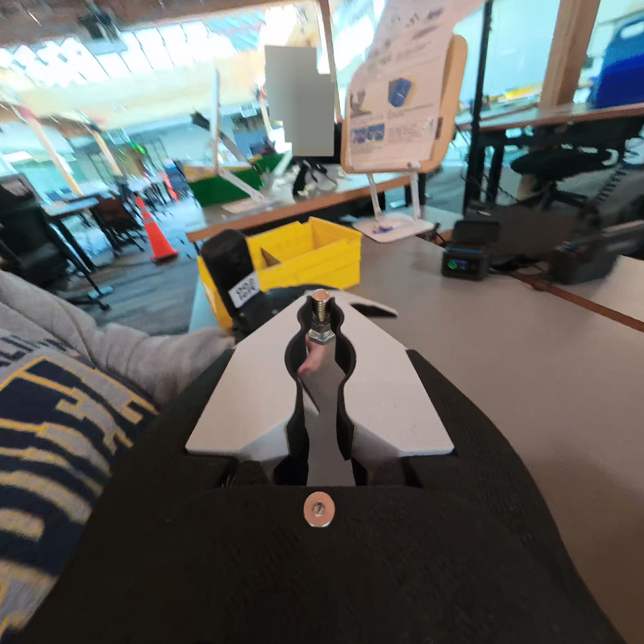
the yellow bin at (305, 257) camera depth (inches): 18.2
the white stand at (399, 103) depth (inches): 24.8
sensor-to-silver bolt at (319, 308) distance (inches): 5.4
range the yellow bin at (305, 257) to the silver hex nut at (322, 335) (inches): 13.3
